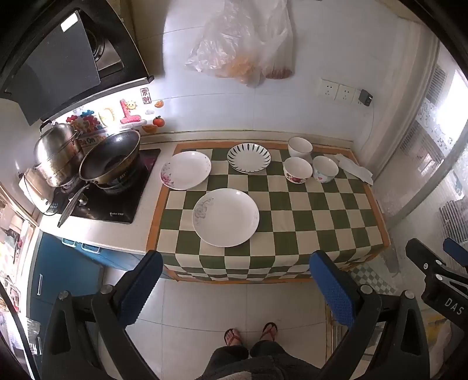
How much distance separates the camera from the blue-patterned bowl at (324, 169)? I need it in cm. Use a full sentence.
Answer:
The distance from the camera to the blue-patterned bowl at (324, 169) is 70.2 cm.
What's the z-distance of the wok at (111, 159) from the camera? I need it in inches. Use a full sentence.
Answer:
Along the camera's viewing axis, the wok at (111, 159) is 27.1 in out.
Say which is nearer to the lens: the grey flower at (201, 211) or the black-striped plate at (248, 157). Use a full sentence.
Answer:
From the camera's viewpoint, the closer of the grey flower at (201, 211) and the black-striped plate at (248, 157) is the grey flower.
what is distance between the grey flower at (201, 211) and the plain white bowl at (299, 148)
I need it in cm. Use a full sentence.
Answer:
Measured in 3D, the distance from the grey flower at (201, 211) to the plain white bowl at (299, 148) is 52.1 cm.
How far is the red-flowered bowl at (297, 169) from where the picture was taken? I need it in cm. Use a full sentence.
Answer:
The camera sees the red-flowered bowl at (297, 169) at a depth of 69.8 cm.
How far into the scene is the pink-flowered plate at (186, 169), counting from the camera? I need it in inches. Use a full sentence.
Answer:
The pink-flowered plate at (186, 169) appears at a camera distance of 28.7 in.
